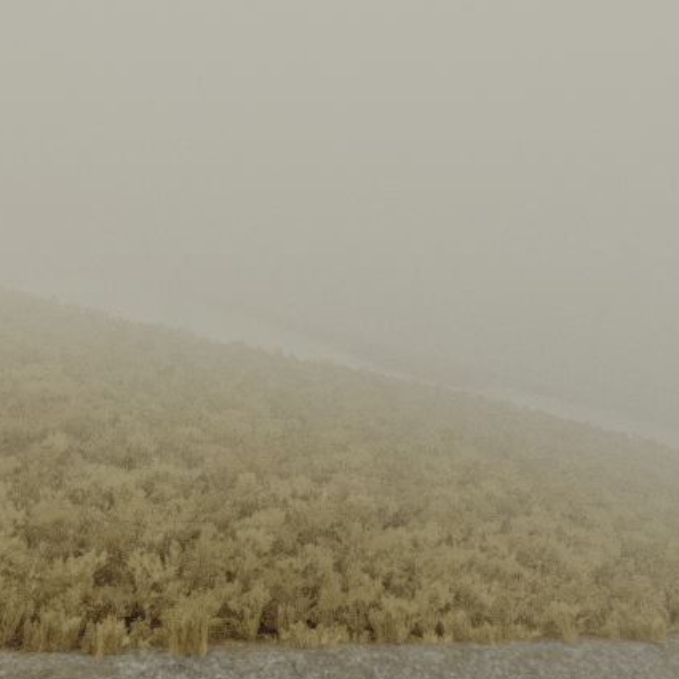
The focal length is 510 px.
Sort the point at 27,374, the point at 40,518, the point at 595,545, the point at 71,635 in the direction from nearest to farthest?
the point at 71,635
the point at 40,518
the point at 595,545
the point at 27,374

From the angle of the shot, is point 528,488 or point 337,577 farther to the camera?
point 528,488

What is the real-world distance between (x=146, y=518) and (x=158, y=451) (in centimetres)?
340

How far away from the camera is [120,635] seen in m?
4.32

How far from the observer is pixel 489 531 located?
374 inches

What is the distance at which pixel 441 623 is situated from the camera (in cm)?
608

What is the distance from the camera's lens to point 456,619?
5.97 metres

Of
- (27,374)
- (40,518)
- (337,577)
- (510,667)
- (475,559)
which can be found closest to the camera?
(510,667)

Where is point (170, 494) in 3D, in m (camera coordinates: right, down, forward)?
(-2.68, 2.51, 7.96)

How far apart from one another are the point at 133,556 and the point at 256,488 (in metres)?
3.23

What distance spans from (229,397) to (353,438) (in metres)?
4.05

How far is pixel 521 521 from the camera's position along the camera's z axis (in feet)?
33.2

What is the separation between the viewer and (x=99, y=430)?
9.34m

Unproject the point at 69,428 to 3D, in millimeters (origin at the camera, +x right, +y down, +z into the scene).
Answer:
(-5259, 1826, 10057)

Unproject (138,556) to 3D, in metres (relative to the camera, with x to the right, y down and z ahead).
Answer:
(-2.27, 2.49, 5.59)

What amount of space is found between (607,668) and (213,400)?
35.3ft

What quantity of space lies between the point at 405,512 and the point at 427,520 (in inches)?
18.1

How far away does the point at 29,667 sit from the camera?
379 centimetres

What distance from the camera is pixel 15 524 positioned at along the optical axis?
5862 millimetres

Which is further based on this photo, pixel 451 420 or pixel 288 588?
pixel 451 420

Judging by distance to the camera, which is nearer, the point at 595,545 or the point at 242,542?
the point at 242,542

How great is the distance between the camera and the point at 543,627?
679 centimetres

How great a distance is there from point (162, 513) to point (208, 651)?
3483 millimetres
